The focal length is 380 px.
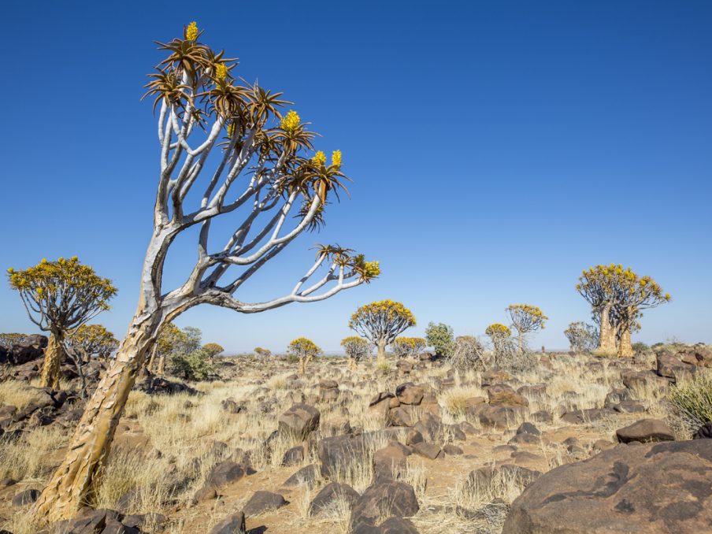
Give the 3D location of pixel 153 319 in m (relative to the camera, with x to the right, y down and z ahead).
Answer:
(-2.64, 0.68, 4.89)

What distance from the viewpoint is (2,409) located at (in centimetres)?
927

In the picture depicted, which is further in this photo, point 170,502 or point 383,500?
point 170,502

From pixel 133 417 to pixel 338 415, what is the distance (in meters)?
5.95

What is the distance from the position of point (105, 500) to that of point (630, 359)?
25.6 m

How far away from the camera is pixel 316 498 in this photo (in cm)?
478

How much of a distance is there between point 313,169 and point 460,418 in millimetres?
6978

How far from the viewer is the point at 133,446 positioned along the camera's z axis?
25.2ft

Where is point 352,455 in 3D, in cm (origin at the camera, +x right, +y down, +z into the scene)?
(-6, 298, 596)

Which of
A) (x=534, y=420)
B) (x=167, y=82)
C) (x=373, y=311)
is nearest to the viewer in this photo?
(x=167, y=82)

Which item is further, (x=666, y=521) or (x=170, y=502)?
(x=170, y=502)

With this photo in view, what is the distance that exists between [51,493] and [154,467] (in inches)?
73.2

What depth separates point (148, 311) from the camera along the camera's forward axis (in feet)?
15.9

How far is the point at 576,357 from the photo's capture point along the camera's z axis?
26.9m

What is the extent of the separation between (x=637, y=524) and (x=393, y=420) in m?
6.81

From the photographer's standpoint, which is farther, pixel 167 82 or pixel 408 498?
pixel 167 82

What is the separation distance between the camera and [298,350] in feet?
103

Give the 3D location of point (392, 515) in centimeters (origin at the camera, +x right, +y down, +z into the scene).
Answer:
(39, 265, 403)

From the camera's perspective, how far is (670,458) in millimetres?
2872

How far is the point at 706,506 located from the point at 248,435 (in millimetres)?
8528

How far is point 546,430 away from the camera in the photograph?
7.85 metres

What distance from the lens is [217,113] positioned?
5.31m

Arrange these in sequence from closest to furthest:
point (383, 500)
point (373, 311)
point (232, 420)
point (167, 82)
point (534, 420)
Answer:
point (383, 500) < point (167, 82) < point (534, 420) < point (232, 420) < point (373, 311)
